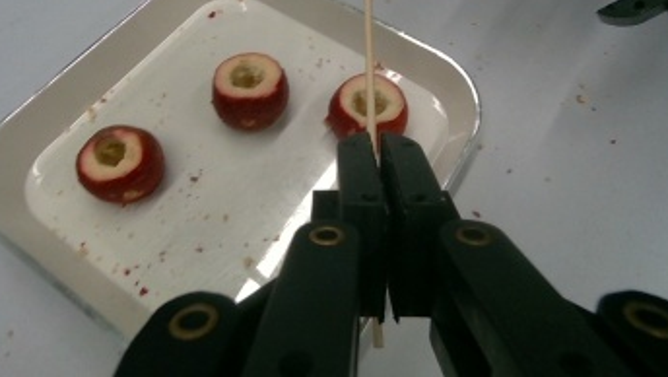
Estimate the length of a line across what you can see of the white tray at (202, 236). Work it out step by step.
Physical span ~ 15.2 cm
Opposite edges: (46, 275), (357, 12)
Apparent span = sqrt((357 - 46)**2 + (275 - 12)**2) = 407 px
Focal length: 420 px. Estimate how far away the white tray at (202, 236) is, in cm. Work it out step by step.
Depth = focal length * physical span / apparent span = 420 * 15.2 / 407 = 15.7 cm
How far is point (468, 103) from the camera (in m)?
0.168
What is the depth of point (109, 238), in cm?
15.3
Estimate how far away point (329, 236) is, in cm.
6.6
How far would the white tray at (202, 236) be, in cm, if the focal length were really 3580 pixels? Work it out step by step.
Depth = focal length * physical span / apparent span = 3580 * 15.2 / 407 = 133.7 cm
